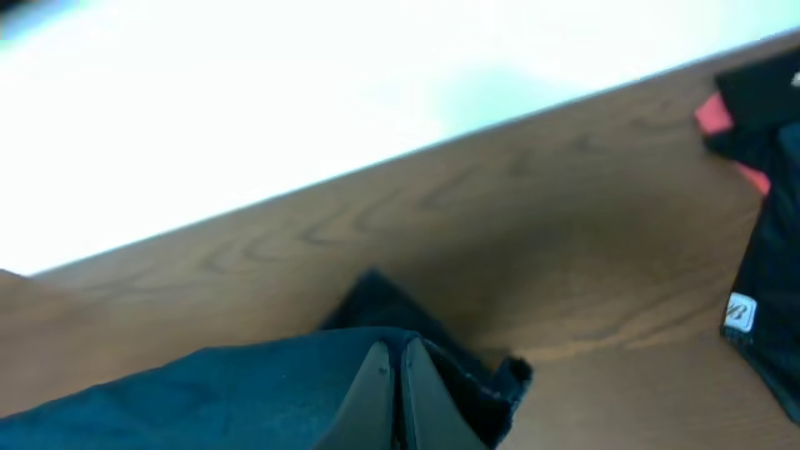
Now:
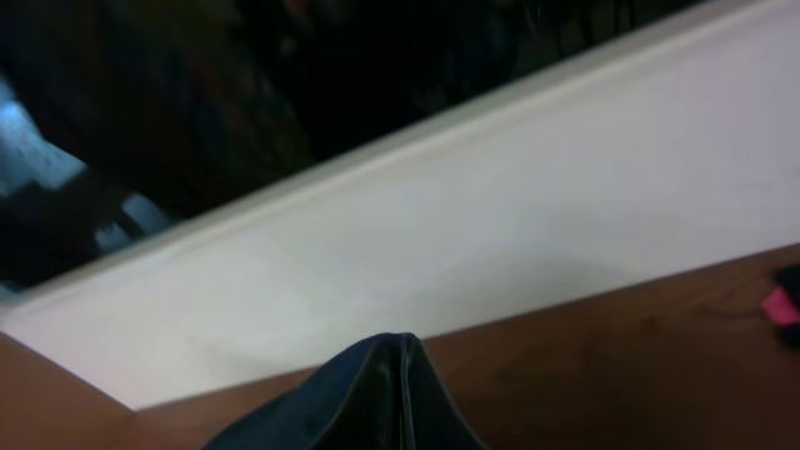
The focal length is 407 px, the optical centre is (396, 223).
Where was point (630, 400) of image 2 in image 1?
[553, 218]
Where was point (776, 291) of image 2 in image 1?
[713, 98]
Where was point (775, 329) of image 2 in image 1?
[704, 138]
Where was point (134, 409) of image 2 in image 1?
[26, 274]
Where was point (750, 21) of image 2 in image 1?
out of view
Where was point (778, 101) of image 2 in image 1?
out of view
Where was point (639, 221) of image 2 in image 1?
[586, 16]
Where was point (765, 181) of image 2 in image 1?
out of view
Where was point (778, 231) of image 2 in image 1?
[729, 29]
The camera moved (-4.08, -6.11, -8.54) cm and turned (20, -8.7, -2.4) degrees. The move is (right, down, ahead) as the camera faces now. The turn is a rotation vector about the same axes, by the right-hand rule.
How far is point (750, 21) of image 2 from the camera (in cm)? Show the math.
In image 1: out of view, so can't triangulate
Depth by eye ≈ 42.5 cm
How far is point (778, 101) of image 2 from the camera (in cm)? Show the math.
In image 1: out of view, so can't triangulate
Depth by eye ≈ 46.9 cm
